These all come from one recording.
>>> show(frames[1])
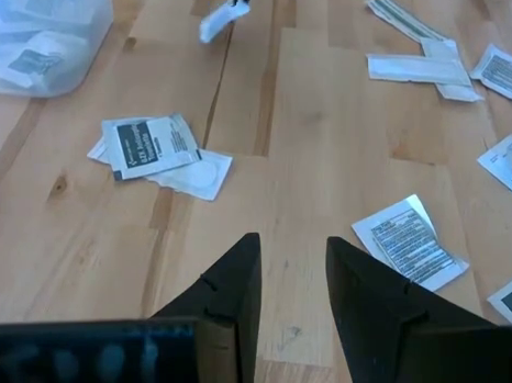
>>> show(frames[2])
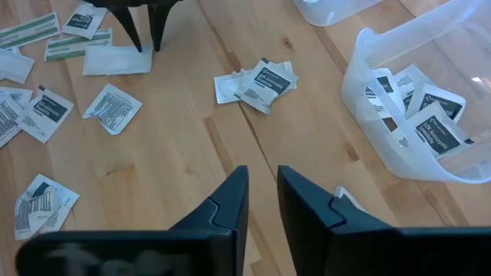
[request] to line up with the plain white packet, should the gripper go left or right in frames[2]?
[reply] left
